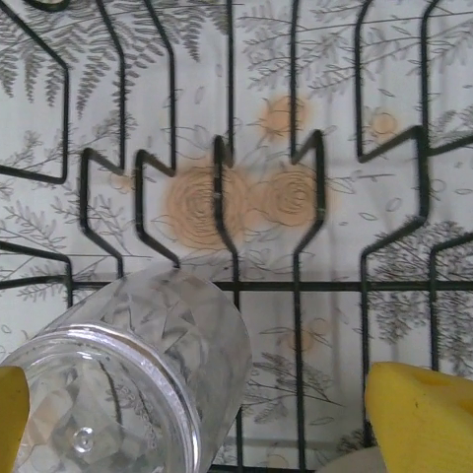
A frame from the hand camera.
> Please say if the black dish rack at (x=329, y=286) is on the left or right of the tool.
right
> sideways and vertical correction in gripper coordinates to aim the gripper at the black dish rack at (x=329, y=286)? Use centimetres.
right by 6.3 centimetres; down by 2.5 centimetres
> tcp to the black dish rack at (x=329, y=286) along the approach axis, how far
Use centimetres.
approximately 8.2 centimetres
